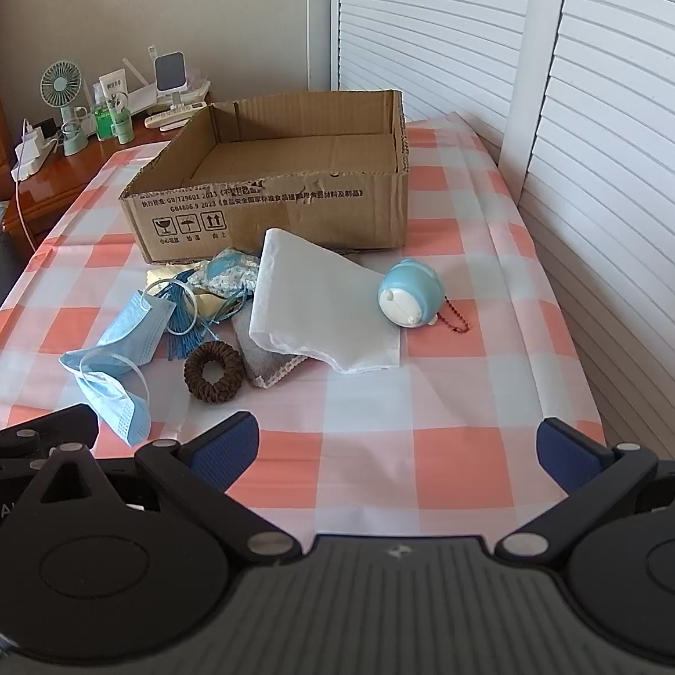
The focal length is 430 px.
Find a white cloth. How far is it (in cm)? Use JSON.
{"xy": [315, 304], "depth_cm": 29.1}
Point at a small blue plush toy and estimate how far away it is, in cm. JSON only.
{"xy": [412, 293], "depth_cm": 29.1}
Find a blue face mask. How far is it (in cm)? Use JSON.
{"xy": [128, 343], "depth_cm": 26.0}
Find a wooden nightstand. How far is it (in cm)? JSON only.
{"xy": [47, 194], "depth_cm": 57.3}
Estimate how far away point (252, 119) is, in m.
0.498
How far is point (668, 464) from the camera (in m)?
0.085
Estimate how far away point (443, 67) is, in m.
0.616
